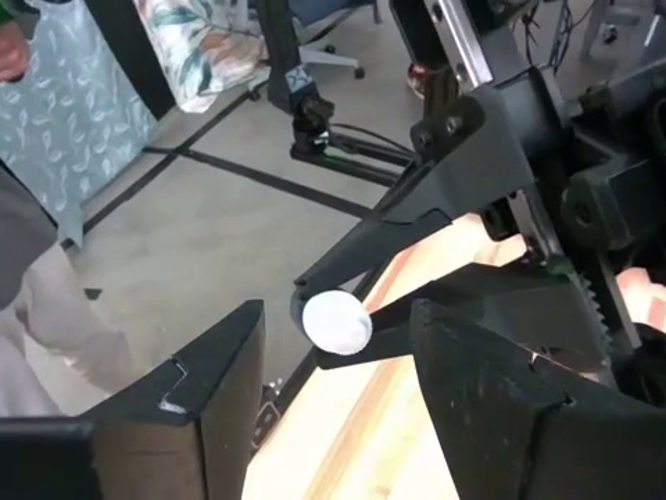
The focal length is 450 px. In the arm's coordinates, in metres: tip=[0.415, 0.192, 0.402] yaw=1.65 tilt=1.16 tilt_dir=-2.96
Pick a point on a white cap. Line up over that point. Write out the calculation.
White cap: pixel (336, 318)
Spot straight below the gripper: (356, 358)
Offset right in the image ≈ -0.003 m
Offset up in the image ≈ 0.009 m
Image right, in the arm's axes = (cos(yaw), sin(yaw)) = (cos(1.65), sin(1.65)) = (-0.079, 0.997)
Image up, in the arm's axes = (-sin(yaw), cos(yaw)) = (-0.997, -0.079)
Move = offset right × image right + offset up × image up = -0.003 × (-0.079, 0.997) + 0.009 × (-0.997, -0.079) = (-0.009, -0.004) m
New position = tip + move = (0.415, 0.192) + (-0.009, -0.004) = (0.406, 0.188) m
Distance to move = √((-0.009)² + (-0.004)²) = 0.010 m
Lined up before moving (within 0.02 m)? 0.010 < 0.02, so yes
